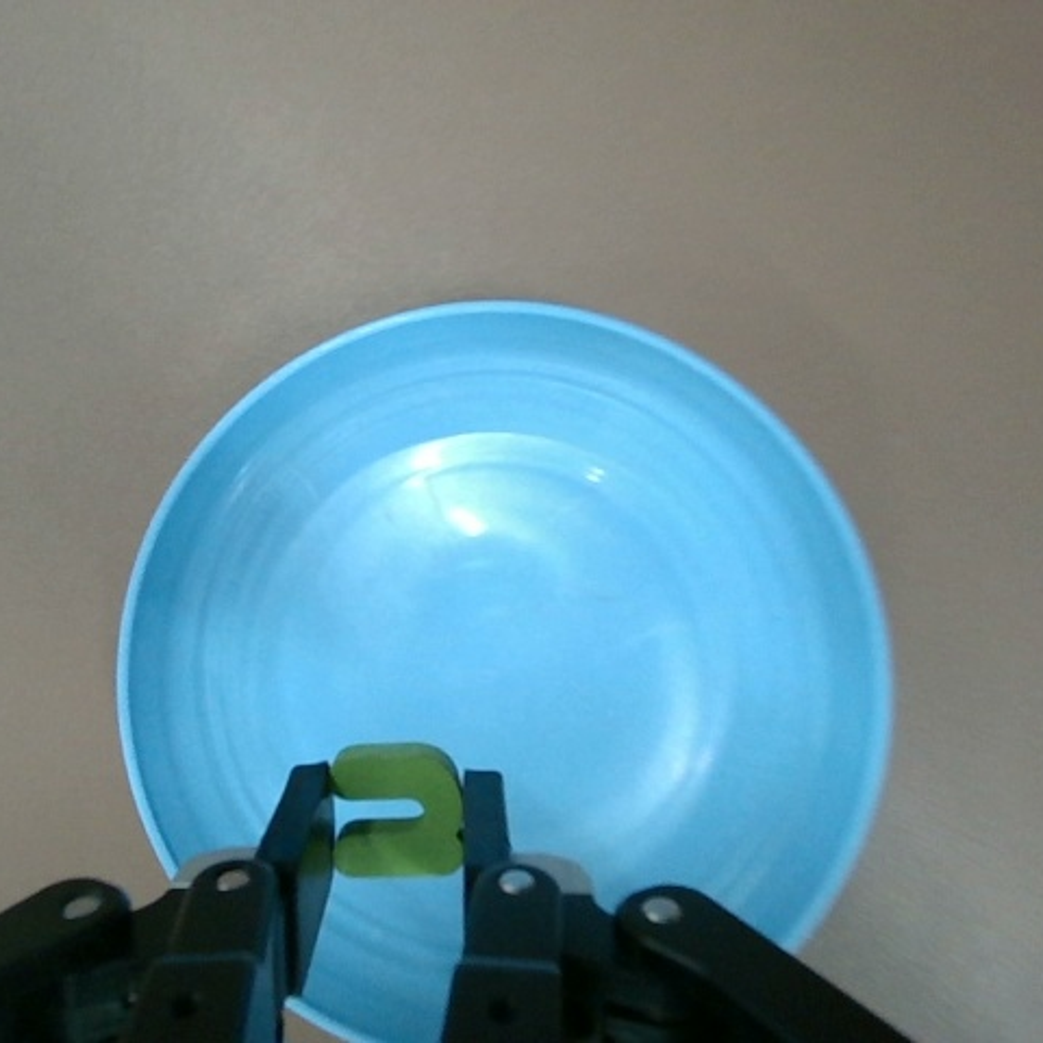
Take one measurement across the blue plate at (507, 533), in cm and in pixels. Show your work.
True size: about 19.4 cm
Edges: (137, 560), (887, 652)
Apparent size = sqrt((887 - 137)^2 + (652 - 560)^2) = 756 px
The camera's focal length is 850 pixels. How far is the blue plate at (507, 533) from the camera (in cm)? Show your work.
Depth = focal length * true size / apparent size = 850 * 19.4 / 756 = 21.8 cm
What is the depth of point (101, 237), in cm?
25.4
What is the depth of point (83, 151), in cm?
25.5
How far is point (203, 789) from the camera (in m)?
0.232
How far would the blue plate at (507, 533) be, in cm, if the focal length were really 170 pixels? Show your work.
Depth = focal length * true size / apparent size = 170 * 19.4 / 756 = 4.4 cm
